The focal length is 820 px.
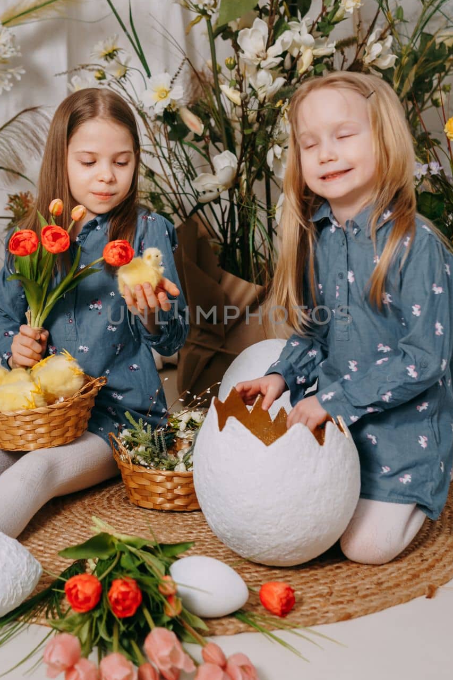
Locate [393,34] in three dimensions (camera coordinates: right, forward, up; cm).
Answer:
(43, 209, 79)

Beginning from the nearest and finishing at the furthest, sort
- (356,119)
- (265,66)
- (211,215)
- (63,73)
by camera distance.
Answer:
1. (356,119)
2. (265,66)
3. (63,73)
4. (211,215)

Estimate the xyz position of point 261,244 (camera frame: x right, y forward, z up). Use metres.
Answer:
(0.09, 2.04, 0.24)

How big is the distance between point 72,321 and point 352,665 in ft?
2.96

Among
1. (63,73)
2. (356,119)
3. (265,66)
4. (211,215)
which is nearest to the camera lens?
(356,119)

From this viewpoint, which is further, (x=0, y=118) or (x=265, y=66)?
(x=0, y=118)

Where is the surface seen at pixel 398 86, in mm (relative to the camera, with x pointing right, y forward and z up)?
(421, 1976, 620)

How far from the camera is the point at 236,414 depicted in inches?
57.9

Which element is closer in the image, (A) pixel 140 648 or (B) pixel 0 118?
(A) pixel 140 648

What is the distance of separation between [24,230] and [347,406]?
0.68 metres

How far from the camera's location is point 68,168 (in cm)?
165

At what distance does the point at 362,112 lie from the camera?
1.40m

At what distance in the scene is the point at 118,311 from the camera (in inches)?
67.8

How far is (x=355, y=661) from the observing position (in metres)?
1.14

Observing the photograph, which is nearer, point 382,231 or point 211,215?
point 382,231

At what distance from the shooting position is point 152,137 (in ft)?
6.54

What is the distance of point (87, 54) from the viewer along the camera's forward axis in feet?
7.83

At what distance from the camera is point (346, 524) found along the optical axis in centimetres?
132

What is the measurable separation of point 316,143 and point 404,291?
306 millimetres

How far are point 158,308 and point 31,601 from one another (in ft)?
2.08

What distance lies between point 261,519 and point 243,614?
0.46 ft

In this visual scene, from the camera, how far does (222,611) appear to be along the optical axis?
1192 millimetres

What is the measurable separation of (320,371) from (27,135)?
1136 millimetres
